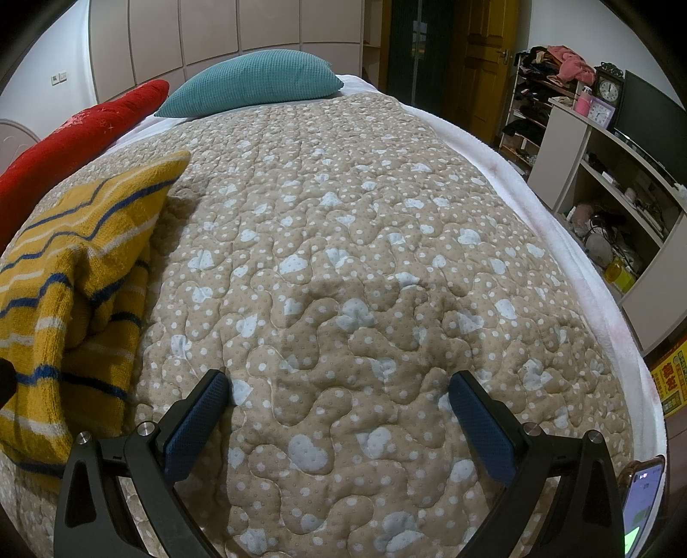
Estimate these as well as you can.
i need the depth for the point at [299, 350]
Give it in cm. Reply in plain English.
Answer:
The point at [299, 350] appears at a camera distance of 11.4 centimeters.
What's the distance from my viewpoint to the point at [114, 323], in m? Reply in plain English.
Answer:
The point at [114, 323] lies at roughly 0.109 meters from the camera.
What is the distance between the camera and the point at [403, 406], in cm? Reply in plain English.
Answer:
Seen from the camera, the point at [403, 406] lies at a depth of 10.1 centimeters.
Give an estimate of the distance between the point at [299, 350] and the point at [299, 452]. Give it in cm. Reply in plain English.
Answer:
The distance separating the point at [299, 350] and the point at [299, 452] is roughly 4.4 centimeters.
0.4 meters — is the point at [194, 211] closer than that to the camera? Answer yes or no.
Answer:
yes
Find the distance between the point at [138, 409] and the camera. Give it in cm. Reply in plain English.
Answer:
The distance between the lens and the point at [138, 409] is 9.9 centimeters.
